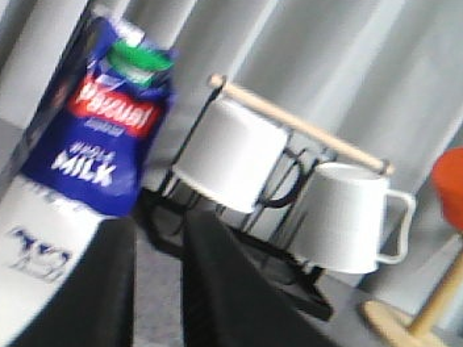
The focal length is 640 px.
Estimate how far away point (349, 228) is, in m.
0.67
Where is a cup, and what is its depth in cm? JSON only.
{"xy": [337, 238], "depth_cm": 67.3}
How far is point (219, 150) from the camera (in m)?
0.63
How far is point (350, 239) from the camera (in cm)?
67.1
